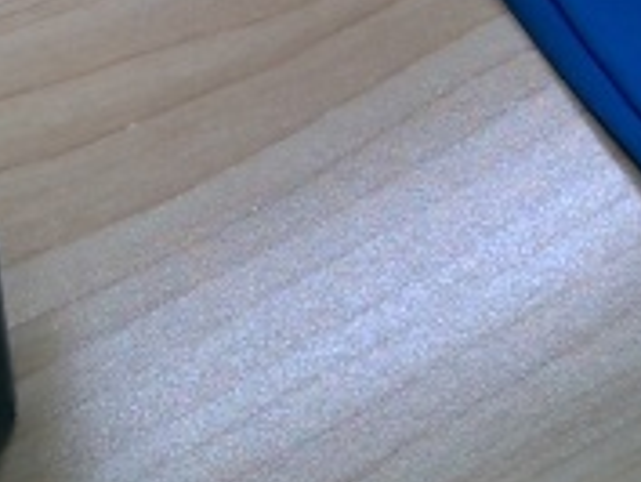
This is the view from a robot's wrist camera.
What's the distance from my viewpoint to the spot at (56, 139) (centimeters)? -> 11.5
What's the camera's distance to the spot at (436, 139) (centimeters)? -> 11.5
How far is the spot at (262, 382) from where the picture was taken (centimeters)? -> 10.0
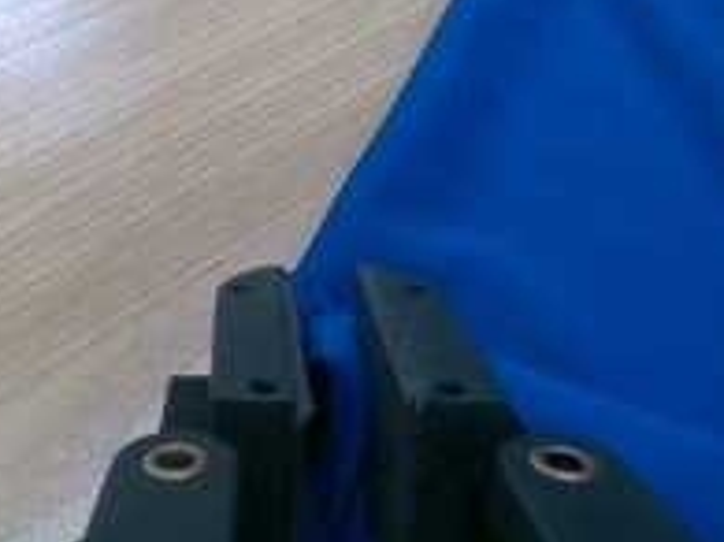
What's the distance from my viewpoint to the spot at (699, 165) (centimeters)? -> 13.9
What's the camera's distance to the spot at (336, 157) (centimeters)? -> 13.9
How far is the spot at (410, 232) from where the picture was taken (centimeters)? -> 12.3
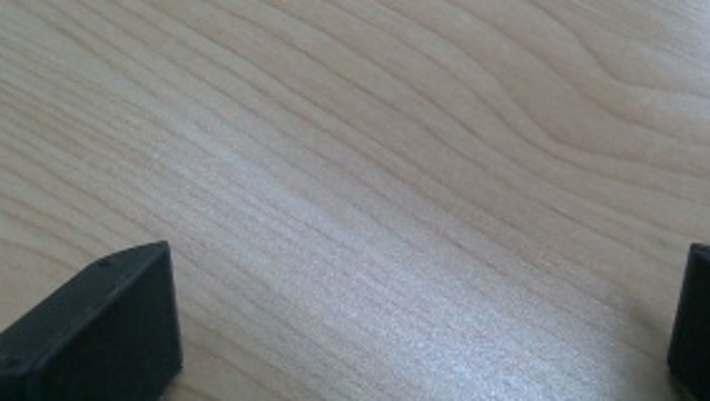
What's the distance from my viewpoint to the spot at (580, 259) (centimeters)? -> 10.5
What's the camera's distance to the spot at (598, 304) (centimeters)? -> 10.0
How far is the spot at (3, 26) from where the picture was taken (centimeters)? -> 14.4
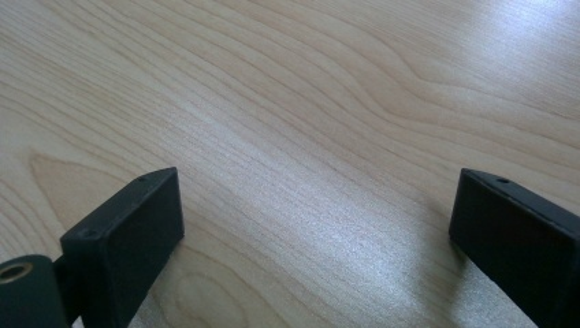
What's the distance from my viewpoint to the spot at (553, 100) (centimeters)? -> 12.3
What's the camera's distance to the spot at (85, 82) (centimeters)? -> 12.8
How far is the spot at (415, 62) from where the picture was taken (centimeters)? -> 13.3
